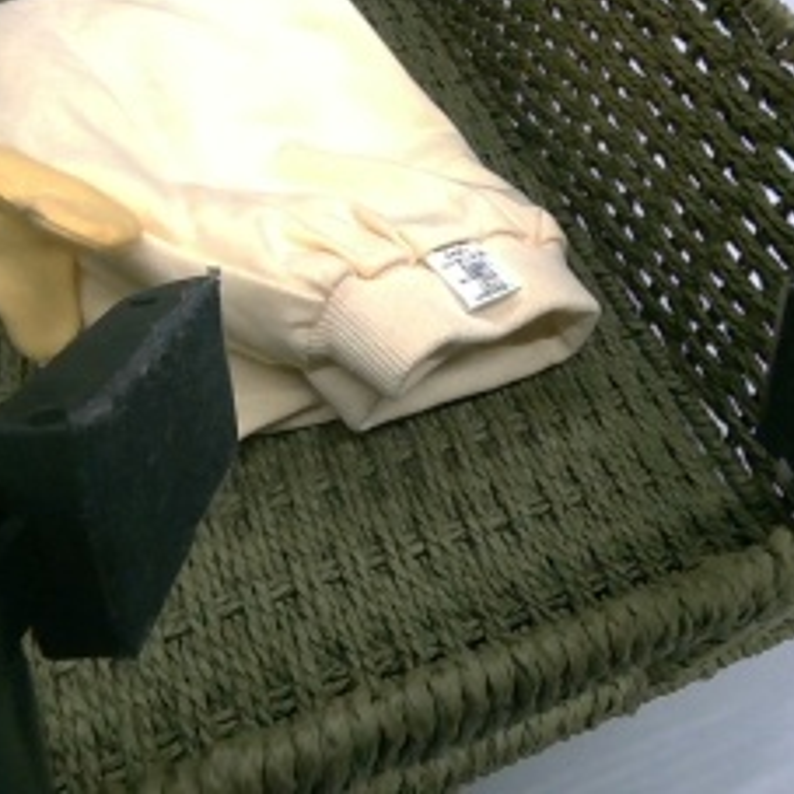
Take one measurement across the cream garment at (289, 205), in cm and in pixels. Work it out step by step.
Real size: about 19.1 cm
Edges: (0, 6), (533, 374)
Apparent size = sqrt((533 - 0)^2 + (374 - 6)^2) = 648 px
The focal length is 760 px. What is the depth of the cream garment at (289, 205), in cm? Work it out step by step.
Depth = focal length * real size / apparent size = 760 * 19.1 / 648 = 22.4 cm
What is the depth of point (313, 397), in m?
0.21
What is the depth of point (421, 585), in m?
0.20
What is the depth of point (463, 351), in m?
0.22
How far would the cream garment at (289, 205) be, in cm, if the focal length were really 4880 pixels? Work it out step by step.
Depth = focal length * real size / apparent size = 4880 * 19.1 / 648 = 143.8 cm
